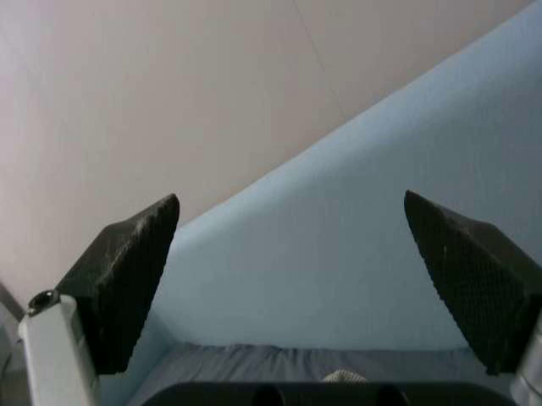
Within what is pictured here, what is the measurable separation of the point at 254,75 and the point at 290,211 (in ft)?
0.955

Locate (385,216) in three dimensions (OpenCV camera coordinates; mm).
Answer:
(222, 15, 521)

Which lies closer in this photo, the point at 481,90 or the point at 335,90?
the point at 481,90

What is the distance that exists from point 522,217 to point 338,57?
0.393m

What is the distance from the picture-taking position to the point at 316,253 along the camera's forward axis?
0.653 meters

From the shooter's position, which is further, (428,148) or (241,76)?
(241,76)

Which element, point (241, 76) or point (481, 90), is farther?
point (241, 76)

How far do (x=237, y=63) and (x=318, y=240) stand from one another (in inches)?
16.15

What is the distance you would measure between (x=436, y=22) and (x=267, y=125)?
42.2 centimetres

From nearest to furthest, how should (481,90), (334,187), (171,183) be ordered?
(481,90) < (334,187) < (171,183)

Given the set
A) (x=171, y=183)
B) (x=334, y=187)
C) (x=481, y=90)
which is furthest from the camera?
(x=171, y=183)

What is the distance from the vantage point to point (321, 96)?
656 millimetres

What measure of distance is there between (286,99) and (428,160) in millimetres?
369

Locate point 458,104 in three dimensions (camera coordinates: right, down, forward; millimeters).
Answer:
(279, -111, 400)

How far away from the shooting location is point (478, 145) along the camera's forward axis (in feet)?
1.312

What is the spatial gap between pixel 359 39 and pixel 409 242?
1.058 feet

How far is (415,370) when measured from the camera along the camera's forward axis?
589 millimetres

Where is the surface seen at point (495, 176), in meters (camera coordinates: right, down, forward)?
(0.336, -0.032, 0.403)

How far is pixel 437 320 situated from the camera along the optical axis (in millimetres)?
551

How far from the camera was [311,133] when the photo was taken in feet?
2.328

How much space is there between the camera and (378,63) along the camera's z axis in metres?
0.563

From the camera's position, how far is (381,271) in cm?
57.6

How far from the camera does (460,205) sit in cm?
44.5
